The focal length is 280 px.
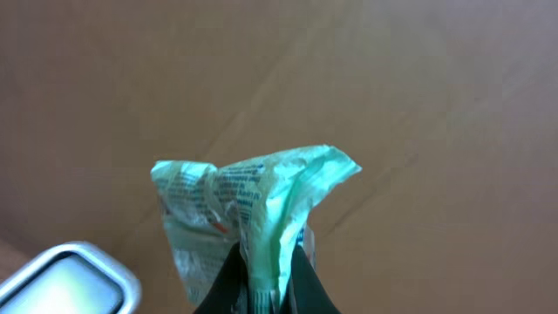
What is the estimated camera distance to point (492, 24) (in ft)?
0.700

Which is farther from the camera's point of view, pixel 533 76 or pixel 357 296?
pixel 357 296

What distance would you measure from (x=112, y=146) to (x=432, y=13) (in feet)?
0.998

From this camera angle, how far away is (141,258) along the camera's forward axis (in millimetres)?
308

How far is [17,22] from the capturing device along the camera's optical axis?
254mm

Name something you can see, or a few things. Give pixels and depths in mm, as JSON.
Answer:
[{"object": "crumpled pale-green packet", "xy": [253, 205], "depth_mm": 82}, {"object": "white barcode scanner", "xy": [66, 281], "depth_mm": 231}]

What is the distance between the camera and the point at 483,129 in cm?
23.4

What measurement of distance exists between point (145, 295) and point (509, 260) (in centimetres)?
38.0

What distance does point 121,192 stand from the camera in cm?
28.9

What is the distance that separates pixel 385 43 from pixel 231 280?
0.219 meters

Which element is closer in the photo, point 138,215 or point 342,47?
point 342,47

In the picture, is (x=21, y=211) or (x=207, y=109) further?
(x=21, y=211)

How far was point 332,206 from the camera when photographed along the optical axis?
26.7 cm

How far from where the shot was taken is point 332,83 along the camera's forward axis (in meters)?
0.236

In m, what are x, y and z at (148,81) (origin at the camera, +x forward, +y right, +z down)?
(0.253, -0.115, -0.067)

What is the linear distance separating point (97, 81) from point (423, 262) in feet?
1.164

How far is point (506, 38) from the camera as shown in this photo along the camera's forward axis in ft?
0.705

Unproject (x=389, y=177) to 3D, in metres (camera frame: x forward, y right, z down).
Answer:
(0.253, 0.101, 0.020)
